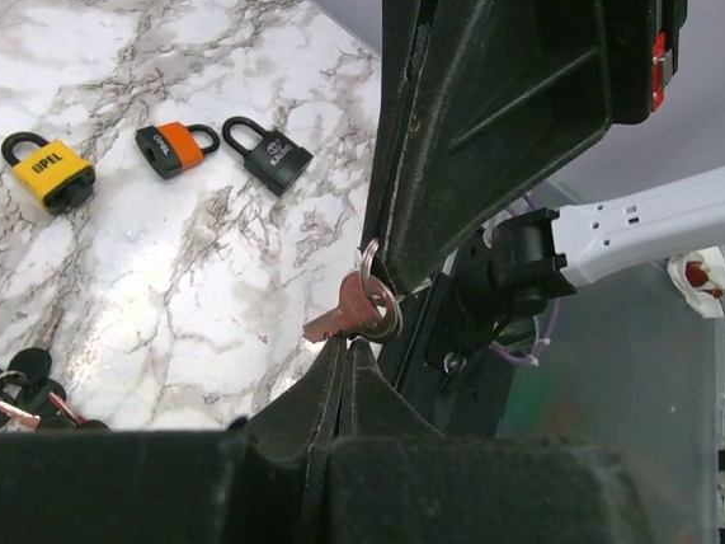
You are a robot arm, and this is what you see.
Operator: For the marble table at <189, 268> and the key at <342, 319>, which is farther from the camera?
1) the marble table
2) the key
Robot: 1)
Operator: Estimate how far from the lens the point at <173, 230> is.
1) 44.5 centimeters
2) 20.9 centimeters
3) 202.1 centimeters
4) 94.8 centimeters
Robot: 1)
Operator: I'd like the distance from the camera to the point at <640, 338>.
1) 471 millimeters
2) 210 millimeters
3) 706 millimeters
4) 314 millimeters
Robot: 3)
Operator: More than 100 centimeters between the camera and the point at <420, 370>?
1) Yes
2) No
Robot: 2)
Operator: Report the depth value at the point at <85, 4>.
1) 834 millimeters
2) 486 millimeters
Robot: 2)
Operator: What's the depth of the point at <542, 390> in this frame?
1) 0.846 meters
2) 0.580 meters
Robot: 2)
